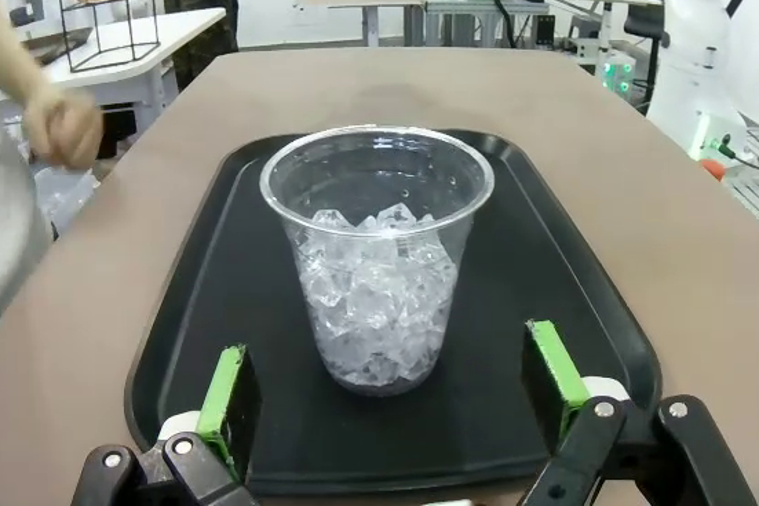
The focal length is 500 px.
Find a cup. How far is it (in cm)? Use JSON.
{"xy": [376, 258], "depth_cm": 18.2}
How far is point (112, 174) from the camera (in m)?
0.43
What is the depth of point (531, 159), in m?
0.46
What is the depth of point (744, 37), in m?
2.67
